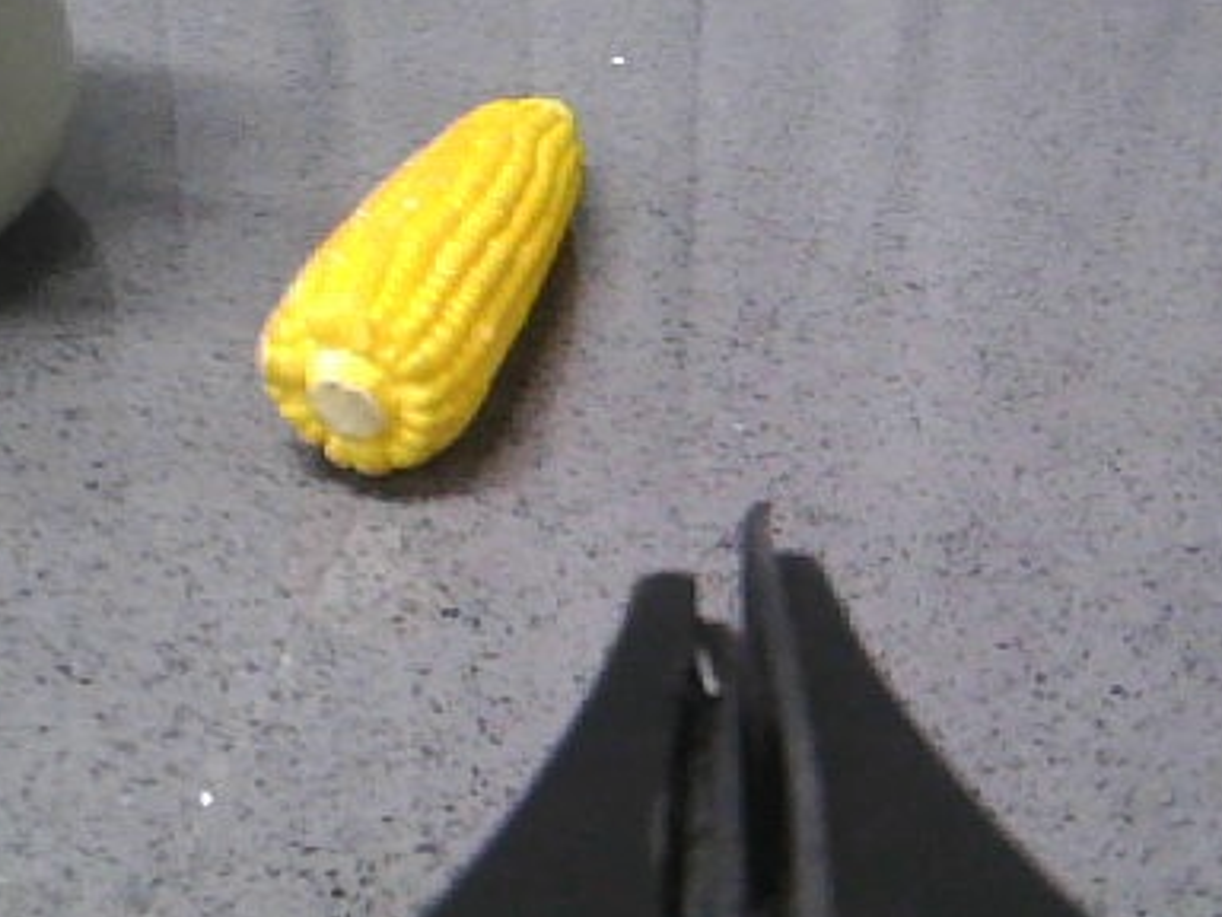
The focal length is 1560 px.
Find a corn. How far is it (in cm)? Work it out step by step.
Pixel: (389, 332)
Edge pixels: (353, 211), (516, 333)
Apparent span = sqrt((516 - 353)^2 + (333 - 211)^2) = 204 px
Real span ≈ 4.9 cm
Distance from the camera = focal length * real span / apparent span = 1560 * 4.9 / 204 = 37.5 cm
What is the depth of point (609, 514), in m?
0.36
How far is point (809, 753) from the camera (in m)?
0.09
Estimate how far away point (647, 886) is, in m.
0.07
